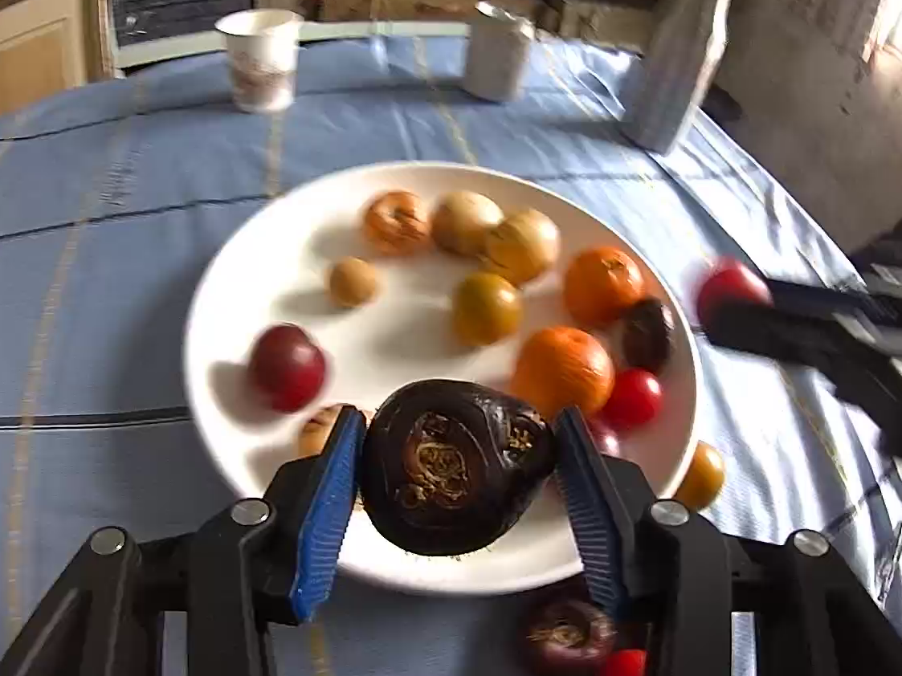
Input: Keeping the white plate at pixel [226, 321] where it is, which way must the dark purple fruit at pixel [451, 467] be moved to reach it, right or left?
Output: left
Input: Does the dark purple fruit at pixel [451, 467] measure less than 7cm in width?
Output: yep
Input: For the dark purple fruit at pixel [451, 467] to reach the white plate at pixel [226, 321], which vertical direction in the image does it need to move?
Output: up
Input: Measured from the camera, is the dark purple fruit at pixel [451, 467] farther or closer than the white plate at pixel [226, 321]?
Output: closer
